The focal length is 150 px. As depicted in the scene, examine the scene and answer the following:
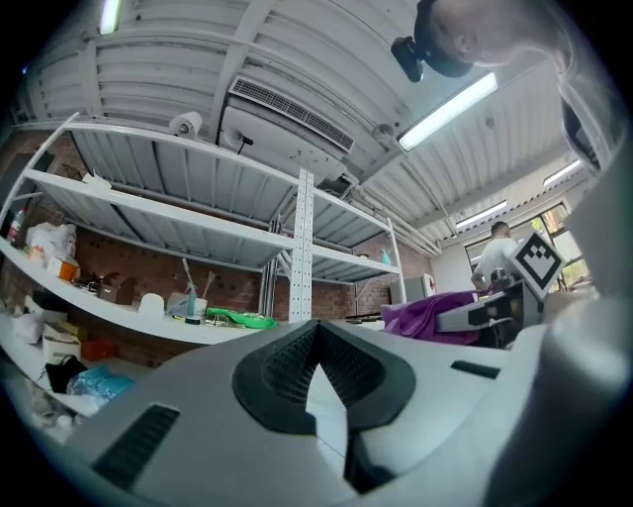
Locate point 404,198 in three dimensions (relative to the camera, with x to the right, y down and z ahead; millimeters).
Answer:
(1601, -937, 2430)

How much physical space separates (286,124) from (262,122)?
229mm

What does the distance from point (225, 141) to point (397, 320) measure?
1875 mm

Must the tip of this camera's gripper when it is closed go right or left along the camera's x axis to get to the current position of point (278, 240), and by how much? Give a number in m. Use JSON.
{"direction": "left", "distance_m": 0.183}

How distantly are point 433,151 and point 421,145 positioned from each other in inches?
9.07

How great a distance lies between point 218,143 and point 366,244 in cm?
238.2

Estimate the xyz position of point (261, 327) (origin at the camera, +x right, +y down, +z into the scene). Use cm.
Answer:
(-24.0, 34.0, 59.1)

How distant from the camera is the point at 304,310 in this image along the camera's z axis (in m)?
0.630

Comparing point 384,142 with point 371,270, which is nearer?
point 371,270

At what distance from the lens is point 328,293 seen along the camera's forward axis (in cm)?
155.5

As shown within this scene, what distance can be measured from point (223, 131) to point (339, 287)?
203.3 centimetres

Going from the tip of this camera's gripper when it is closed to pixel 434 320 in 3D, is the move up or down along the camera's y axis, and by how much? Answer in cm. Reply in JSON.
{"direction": "down", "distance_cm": 4.0}

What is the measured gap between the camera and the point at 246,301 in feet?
3.555

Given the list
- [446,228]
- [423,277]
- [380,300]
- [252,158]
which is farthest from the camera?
[446,228]

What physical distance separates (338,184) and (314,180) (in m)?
0.383

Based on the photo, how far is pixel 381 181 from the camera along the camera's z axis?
2.116 meters

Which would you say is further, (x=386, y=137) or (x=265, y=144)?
(x=265, y=144)

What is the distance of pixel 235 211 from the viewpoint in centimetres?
117.2

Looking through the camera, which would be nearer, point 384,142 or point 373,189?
point 384,142

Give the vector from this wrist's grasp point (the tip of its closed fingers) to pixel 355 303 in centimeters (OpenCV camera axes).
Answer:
(43.5, 55.5, 149.7)

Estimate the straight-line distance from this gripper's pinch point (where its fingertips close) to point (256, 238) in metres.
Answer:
0.582

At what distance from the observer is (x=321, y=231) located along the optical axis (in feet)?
4.873

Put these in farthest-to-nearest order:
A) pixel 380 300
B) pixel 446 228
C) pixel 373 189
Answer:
1. pixel 446 228
2. pixel 373 189
3. pixel 380 300

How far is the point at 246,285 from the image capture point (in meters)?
1.122

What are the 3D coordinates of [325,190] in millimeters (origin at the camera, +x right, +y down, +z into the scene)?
(131, -817, 1980)

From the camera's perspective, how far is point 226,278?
3.455 ft

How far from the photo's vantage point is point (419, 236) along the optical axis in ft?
9.316
